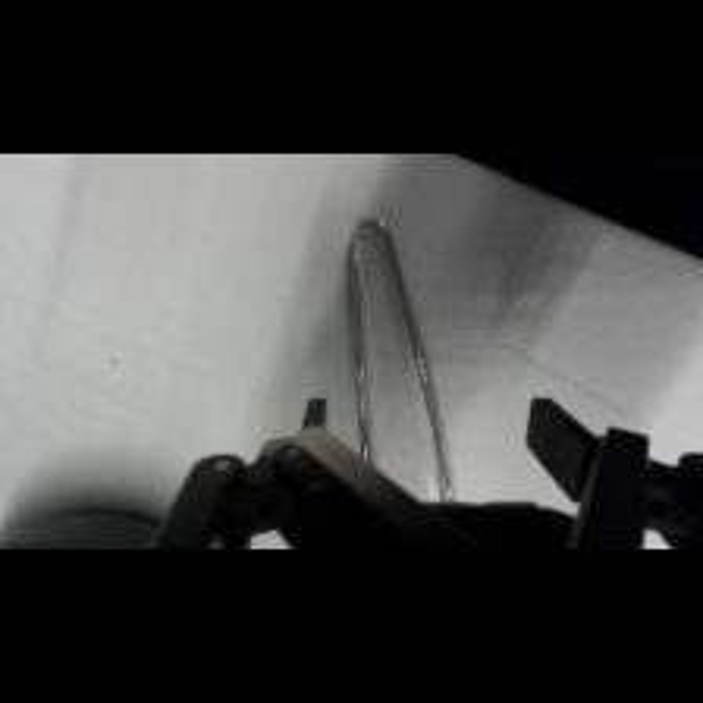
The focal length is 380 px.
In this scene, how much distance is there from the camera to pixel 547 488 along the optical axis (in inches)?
10.49

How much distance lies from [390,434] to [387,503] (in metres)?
0.18

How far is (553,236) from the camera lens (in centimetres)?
22.6

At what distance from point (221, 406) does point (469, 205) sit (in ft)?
0.66

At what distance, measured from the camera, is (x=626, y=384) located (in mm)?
248

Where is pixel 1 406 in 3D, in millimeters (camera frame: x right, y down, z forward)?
(-236, 34, 255)

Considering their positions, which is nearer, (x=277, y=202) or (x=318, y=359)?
(x=277, y=202)

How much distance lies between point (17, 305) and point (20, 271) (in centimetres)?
2.2

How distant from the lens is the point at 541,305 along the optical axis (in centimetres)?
23.6

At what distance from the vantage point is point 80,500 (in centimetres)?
27.2

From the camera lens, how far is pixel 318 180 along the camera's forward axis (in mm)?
220

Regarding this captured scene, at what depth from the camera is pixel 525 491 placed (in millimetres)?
267

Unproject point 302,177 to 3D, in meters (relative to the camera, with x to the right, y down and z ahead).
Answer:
(-0.029, -0.104, 0.219)

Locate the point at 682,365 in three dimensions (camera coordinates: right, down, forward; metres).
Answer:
(0.213, 0.006, 0.245)

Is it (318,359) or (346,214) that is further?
(318,359)

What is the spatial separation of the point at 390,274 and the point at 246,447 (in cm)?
15.1

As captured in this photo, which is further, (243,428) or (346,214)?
(243,428)

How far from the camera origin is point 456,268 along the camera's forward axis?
231mm

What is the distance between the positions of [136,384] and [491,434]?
0.24 m

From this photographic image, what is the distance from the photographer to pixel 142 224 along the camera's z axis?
8.92 inches

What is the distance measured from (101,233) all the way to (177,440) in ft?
0.46
